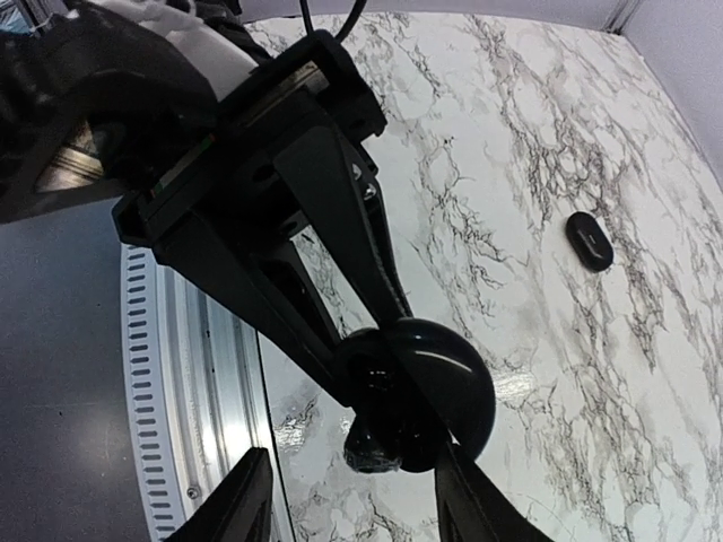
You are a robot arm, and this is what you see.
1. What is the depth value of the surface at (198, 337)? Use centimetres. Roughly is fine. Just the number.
31
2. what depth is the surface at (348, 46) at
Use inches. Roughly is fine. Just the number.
17
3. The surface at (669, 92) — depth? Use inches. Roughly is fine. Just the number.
19
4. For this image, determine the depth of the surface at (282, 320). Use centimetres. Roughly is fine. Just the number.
11
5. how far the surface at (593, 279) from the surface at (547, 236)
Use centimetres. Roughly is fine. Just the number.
7
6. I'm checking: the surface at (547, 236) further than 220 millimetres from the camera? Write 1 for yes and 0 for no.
1
